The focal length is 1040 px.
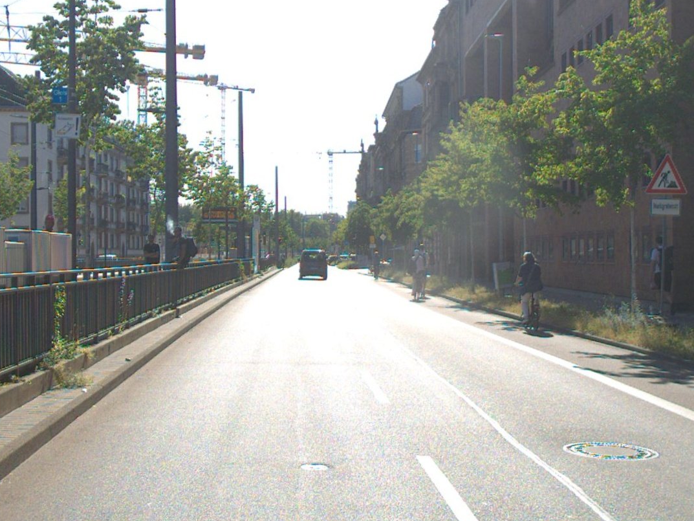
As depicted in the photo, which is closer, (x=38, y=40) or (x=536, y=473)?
(x=536, y=473)

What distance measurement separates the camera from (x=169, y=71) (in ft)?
86.3

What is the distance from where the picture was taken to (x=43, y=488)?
6.83 meters

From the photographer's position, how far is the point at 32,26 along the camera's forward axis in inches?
654

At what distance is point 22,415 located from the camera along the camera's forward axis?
9081mm

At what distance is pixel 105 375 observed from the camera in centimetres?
1227

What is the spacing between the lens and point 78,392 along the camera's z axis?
419 inches

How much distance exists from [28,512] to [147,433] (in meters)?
2.80

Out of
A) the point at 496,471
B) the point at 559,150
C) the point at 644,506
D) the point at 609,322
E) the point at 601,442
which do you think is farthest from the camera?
the point at 559,150

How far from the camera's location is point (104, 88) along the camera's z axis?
17212 millimetres

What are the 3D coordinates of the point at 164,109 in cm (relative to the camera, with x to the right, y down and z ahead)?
(-517, -409, 2938)

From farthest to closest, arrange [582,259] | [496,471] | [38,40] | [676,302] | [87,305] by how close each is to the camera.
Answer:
1. [582,259]
2. [676,302]
3. [38,40]
4. [87,305]
5. [496,471]

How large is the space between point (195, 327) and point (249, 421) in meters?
12.0

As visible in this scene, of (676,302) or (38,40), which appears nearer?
(38,40)

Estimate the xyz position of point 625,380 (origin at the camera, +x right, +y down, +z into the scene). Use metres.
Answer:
(3.63, 1.50, 13.82)

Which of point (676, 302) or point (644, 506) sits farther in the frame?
point (676, 302)

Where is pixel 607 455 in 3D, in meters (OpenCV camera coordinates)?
(2.14, 1.52, 8.68)

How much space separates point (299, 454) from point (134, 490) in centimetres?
175

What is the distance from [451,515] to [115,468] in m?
2.57

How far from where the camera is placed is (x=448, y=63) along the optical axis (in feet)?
229

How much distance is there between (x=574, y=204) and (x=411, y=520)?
2655cm

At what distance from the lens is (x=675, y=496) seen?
282 inches

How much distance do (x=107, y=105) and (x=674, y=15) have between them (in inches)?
634
